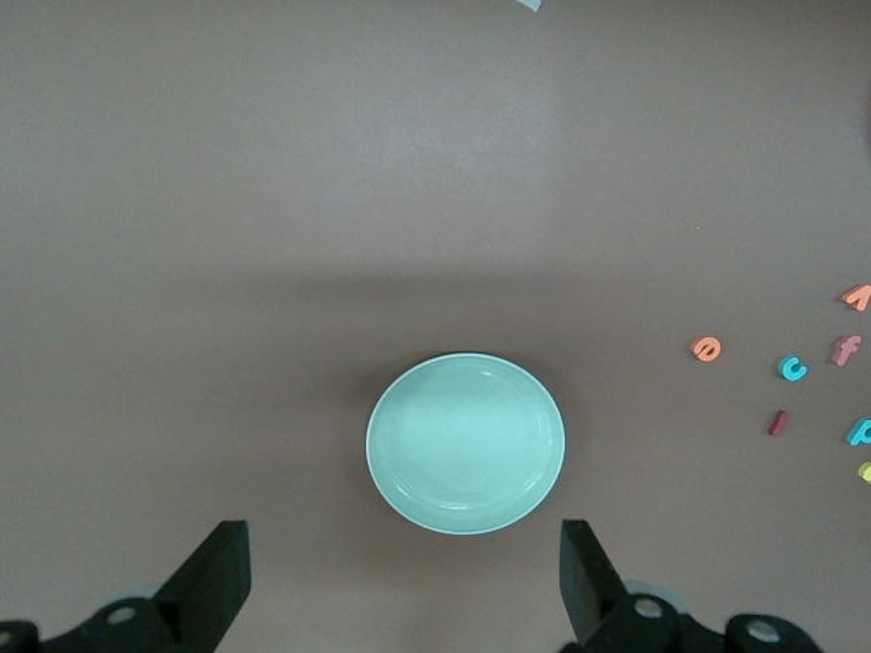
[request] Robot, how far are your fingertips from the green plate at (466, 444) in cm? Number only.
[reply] 38.5
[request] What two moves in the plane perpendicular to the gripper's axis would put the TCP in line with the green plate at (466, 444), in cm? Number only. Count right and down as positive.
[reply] (3.7, 8.6)
